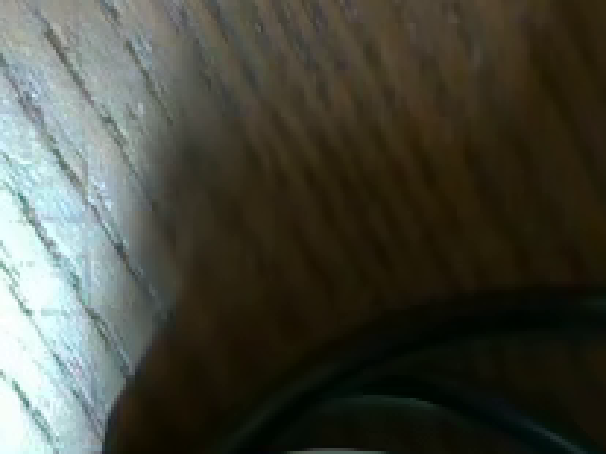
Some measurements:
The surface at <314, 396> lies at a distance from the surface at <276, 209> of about 0.7 in.
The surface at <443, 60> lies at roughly 3.5 in from the camera.
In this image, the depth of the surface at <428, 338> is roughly 3.6 in.
